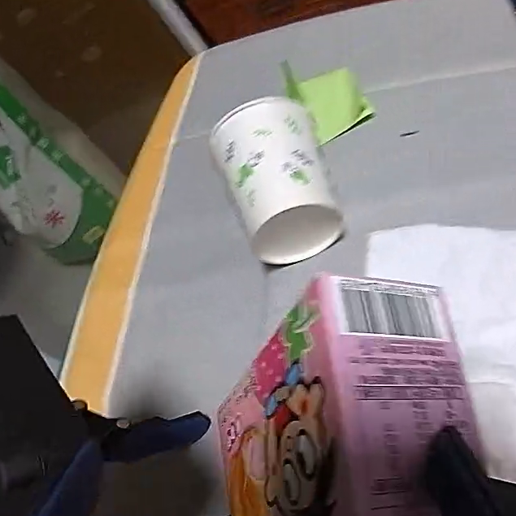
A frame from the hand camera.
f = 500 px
Input: Okay, and how long is the cup @ column 278, row 176, in inches? Round it. Return JSON.
Output: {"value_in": 4}
Input: Please work out how wide the cup @ column 278, row 176 is. In inches, please. Round it. Return JSON.
Output: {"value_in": 2}
Input: Ranking the green paper scrap @ column 336, row 99 and the pink snack box @ column 351, row 502 by distance from the camera, which comes out farther? Return JSON.
Output: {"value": "green paper scrap"}
Input: Work out how far the cup @ column 278, row 176 is from the camera's viewpoint. In inches, please. Round it. Return JSON.
Output: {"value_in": 10}
